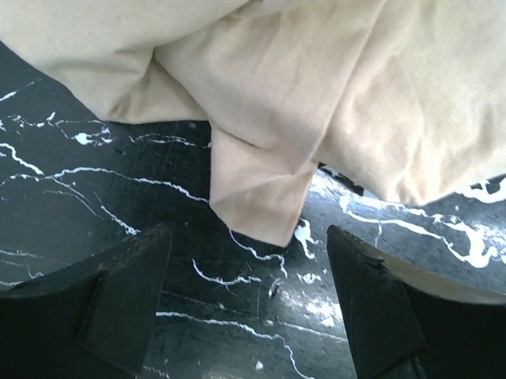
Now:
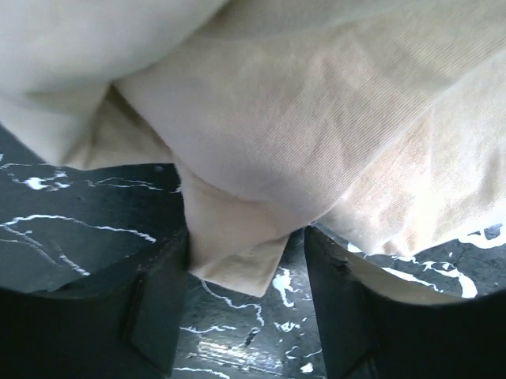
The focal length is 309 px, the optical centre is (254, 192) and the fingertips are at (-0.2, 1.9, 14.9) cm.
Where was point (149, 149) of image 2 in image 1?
[184, 107]
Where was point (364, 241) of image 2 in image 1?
[374, 178]
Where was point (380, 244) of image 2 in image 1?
[392, 183]
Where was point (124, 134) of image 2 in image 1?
[162, 93]
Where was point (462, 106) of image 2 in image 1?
[455, 62]
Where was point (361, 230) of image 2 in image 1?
[369, 166]
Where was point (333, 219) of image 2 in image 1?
[341, 157]
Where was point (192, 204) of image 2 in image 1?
[216, 154]
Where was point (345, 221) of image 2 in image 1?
[352, 157]
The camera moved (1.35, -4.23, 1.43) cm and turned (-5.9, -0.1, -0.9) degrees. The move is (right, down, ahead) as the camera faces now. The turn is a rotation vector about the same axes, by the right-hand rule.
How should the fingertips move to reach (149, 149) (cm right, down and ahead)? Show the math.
Same point in image 1: (184, 107)
Lens distortion: small
Without the rotation = (184, 107) rotated by (5.9, 0.1, 0.9) degrees = (184, 71)
Parallax in y = 71 - 149 = -78 px
Pixels from centre = 71 - 192 = -121 px
Depth = (focal length * move down - pixels from centre * move ahead) / parallax = (309 * (-4.23) - (-121) * 1.43) / (-78) = (-1307.07 - (-173.03)) / (-78) = -1134.04 / (-78) = 14.5 cm
Right of the camera = (x - centre x) * depth / focal length = (149 - 254) * 14.5 / 309 = -4.9 cm
Down from the camera = (y - centre y) * depth / focal length = (149 - 192) * 14.5 / 309 = -2.0 cm
From the fingertips = (right, down, depth) - fingertips = (-4.9, -2.0, 14.5) - (-0.2, 1.9, 14.9) = (-4.7, -3.9, -0.4) cm
Between the fingers? no
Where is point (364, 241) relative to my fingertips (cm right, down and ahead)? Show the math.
Same point in image 1: (374, 178)
Lens distortion: small
Without the rotation = (374, 178) rotated by (5.9, 0.1, 0.9) degrees = (376, 148)
Parallax in y = 148 - 241 = -93 px
Pixels from centre = 148 - 192 = -44 px
Depth = (focal length * move down - pixels from centre * move ahead) / parallax = (309 * (-4.23) - (-44) * 1.43) / (-93) = (-1307.07 - (-62.92)) / (-93) = -1244.15 / (-93) = 13.4 cm
Right of the camera = (x - centre x) * depth / focal length = (364 - 254) * 13.4 / 309 = 4.8 cm
Down from the camera = (y - centre y) * depth / focal length = (241 - 192) * 13.4 / 309 = 2.1 cm
From the fingertips = (right, down, depth) - fingertips = (4.8, 2.1, 13.4) - (-0.2, 1.9, 14.9) = (5.0, 0.2, -1.5) cm
Between the fingers? maybe
